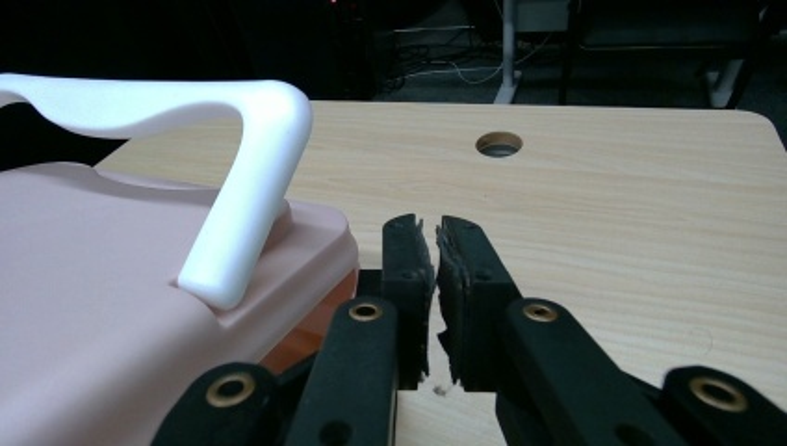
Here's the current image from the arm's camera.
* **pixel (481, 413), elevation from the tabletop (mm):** 0
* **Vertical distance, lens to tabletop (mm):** 261
